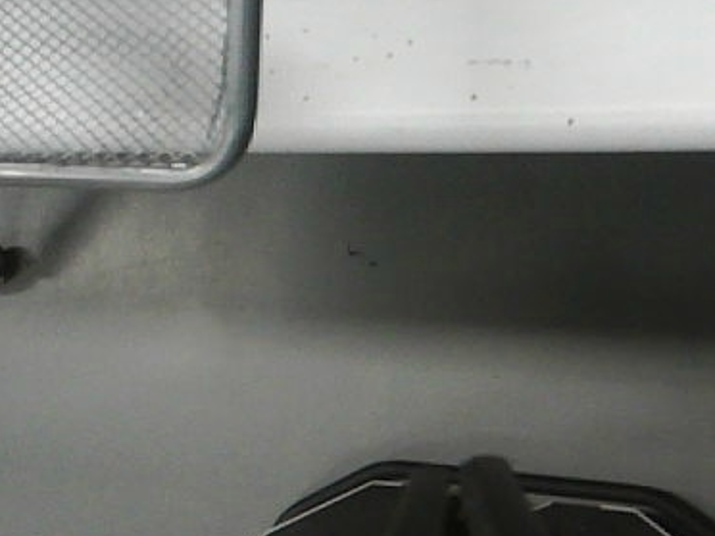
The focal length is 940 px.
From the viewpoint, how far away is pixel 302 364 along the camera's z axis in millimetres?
1173

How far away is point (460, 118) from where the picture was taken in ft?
0.964

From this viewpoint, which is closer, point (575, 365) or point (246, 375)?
point (575, 365)

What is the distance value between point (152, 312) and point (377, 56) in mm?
1005

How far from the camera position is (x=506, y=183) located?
1061 mm

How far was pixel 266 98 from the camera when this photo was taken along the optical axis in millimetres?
321

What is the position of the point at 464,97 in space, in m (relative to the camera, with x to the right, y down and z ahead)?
(0.033, -0.053, 0.293)

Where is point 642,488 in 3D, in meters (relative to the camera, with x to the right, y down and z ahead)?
(0.299, 0.232, 0.969)

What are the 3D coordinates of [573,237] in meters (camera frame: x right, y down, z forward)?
(0.238, -0.034, 1.027)

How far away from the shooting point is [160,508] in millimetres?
1232

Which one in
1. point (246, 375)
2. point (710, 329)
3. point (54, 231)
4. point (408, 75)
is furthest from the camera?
point (54, 231)

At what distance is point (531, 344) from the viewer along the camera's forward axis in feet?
3.435

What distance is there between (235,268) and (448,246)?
0.291 metres

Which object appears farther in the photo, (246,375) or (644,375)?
(246,375)

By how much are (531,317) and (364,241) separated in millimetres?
231

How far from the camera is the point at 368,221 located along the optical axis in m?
1.148

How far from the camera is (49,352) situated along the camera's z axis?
1325mm

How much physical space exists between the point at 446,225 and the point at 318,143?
0.794m

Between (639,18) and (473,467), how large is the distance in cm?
19.6

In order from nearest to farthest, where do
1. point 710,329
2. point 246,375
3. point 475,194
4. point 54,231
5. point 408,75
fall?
point 408,75
point 710,329
point 475,194
point 246,375
point 54,231

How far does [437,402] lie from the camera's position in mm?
1091

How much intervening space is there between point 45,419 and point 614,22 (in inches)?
46.52

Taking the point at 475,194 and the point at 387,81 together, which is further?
the point at 475,194
